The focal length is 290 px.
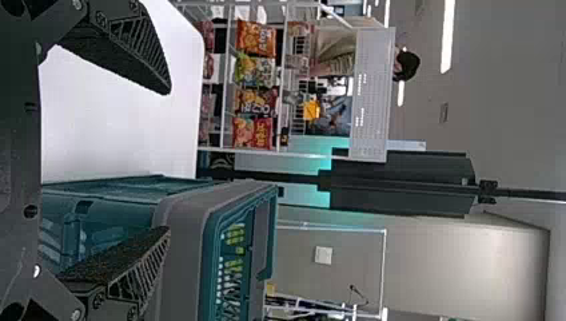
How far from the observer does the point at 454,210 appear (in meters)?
1.49

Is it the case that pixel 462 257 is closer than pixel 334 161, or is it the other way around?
pixel 334 161

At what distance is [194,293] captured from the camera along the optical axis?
0.756ft

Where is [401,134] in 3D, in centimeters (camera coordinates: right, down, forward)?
(214.3, -45.2, 524.2)

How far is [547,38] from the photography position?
2315 mm

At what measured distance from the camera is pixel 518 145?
2481 mm

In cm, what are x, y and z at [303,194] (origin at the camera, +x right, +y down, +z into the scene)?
(16.2, 27.7, 228.3)

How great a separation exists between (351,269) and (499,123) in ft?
6.63

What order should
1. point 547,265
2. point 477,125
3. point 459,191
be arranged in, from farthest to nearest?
1. point 477,125
2. point 547,265
3. point 459,191

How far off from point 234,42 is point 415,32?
4856 millimetres

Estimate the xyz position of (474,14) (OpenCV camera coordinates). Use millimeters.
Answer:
(2271, -1723, 3394)

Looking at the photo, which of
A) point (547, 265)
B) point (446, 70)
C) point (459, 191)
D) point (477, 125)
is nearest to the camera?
point (459, 191)

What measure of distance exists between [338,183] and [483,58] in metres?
2.80

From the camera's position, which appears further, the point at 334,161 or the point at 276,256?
the point at 276,256

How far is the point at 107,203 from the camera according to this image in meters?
0.23

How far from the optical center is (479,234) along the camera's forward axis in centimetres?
207.2

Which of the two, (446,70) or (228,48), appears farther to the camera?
(446,70)

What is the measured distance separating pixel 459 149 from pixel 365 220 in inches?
77.25

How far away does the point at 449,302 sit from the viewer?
2090mm

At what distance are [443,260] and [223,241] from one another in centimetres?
211.1

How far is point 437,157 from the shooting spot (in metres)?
1.53

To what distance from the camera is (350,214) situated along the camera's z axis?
2.22 metres

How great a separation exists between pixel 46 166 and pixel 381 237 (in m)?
2.19
